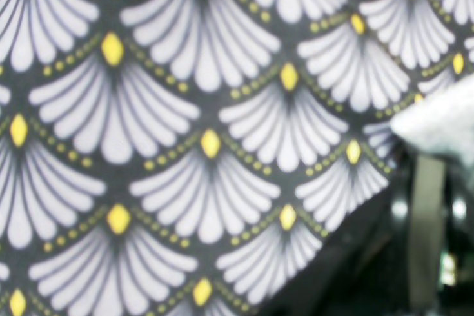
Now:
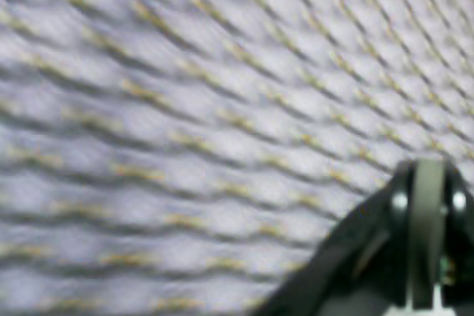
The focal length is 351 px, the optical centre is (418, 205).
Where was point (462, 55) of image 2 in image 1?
out of view
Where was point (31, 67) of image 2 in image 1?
out of view
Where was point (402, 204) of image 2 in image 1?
moved
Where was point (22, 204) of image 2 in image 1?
out of view
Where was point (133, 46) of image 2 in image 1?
out of view
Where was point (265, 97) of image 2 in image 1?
out of view
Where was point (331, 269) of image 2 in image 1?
on the gripper
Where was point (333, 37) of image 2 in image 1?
out of view
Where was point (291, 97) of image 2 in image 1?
out of view
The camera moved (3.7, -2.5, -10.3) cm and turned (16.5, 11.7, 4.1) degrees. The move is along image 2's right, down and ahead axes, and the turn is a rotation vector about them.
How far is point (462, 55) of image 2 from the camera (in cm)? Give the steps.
Same point in image 1: out of view, so can't triangulate
Depth by eye ≈ 28.4 cm
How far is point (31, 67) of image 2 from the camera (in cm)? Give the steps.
Same point in image 1: out of view, so can't triangulate
Depth by eye ≈ 14.0 cm
